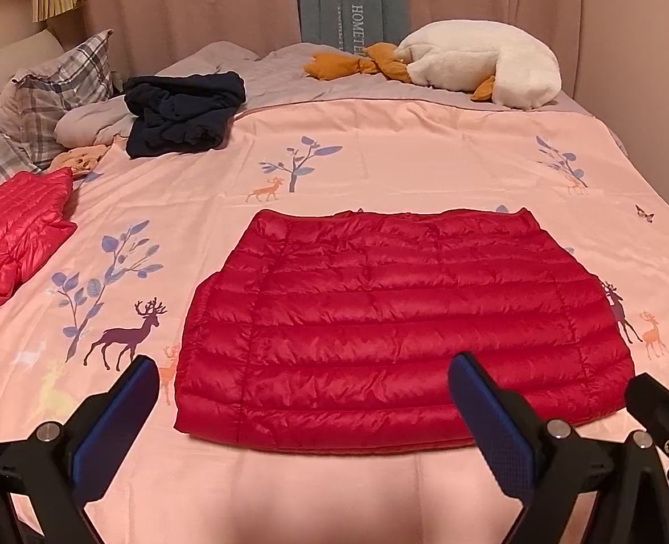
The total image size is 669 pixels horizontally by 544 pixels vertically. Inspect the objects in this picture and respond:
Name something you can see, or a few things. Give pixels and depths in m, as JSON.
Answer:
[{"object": "bed", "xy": [310, 514], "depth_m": 0.226}, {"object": "white plush goose", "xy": [475, 64], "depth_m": 0.748}, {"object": "dark garment", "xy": [184, 115], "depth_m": 0.680}]

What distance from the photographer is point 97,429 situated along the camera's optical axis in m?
0.064

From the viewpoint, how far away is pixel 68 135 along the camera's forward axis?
0.722 meters

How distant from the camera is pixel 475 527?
0.678 feet

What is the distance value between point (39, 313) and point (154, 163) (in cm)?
43.7

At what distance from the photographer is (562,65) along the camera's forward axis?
1167 millimetres

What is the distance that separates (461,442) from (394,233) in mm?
221

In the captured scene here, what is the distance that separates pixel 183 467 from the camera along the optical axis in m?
0.250

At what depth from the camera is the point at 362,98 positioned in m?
0.731

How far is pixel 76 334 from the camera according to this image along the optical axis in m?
0.356

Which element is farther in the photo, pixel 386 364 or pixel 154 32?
pixel 154 32

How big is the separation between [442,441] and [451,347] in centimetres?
7.6

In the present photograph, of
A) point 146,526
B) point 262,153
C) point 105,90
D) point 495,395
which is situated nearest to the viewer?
point 495,395

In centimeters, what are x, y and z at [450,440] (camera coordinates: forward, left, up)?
(24.3, -9.2, -13.2)

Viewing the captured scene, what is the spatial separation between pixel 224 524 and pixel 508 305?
299 mm

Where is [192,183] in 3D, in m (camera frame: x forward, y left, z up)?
(0.619, 0.270, 0.169)

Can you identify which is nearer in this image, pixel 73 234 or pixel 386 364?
pixel 386 364

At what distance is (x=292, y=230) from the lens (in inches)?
15.93
